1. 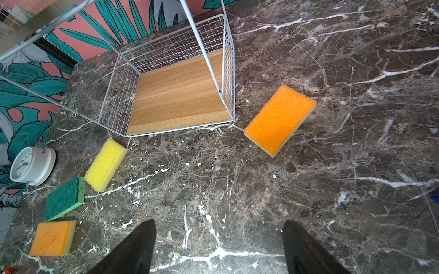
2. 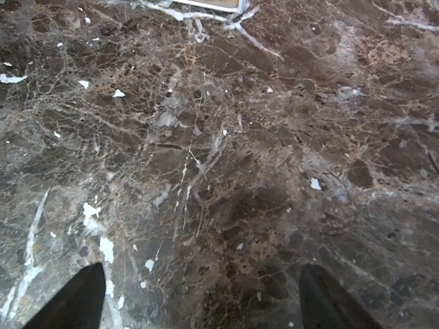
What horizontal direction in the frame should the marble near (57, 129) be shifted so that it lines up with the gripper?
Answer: right
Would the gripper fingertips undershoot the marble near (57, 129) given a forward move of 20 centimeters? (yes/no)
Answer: no
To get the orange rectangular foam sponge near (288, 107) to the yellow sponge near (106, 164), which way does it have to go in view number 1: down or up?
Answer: down
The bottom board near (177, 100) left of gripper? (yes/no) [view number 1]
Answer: yes
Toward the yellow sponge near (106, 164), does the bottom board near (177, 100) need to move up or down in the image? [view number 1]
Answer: down
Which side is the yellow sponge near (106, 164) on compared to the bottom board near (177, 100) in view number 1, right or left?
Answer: left
